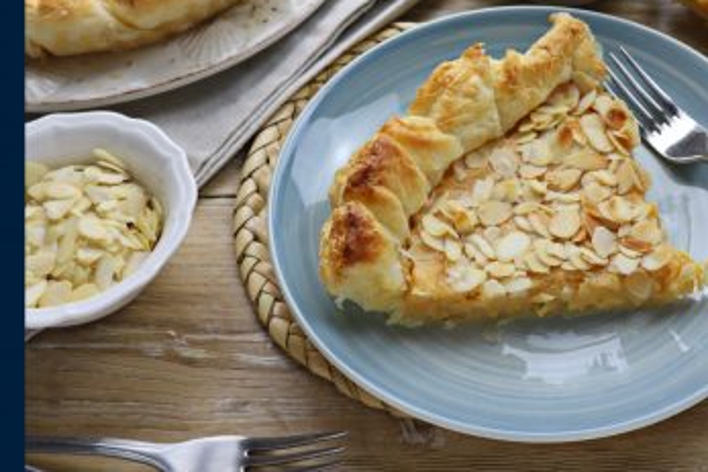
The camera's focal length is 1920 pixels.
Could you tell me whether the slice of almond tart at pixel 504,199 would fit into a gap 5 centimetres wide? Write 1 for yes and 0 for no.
0
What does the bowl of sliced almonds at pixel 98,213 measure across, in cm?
8.4 centimetres
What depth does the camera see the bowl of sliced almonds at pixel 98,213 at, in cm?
74.5 centimetres
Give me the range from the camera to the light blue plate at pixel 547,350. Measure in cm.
73.1 centimetres
